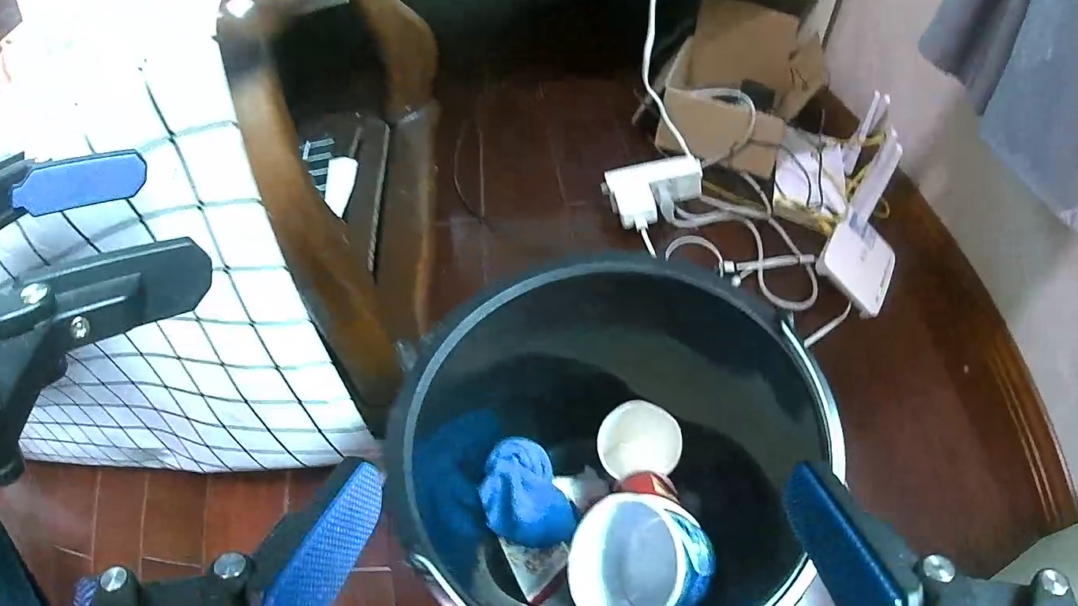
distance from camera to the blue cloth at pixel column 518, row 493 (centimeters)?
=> 33.3cm
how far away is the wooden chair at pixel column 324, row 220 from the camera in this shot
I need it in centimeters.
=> 24.3cm
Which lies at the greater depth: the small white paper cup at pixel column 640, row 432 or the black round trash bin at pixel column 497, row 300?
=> The small white paper cup
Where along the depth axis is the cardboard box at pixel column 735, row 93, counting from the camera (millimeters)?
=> 655mm
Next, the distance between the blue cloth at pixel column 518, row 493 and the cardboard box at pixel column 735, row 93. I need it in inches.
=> 25.1in
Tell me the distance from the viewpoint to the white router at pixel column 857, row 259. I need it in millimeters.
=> 588mm
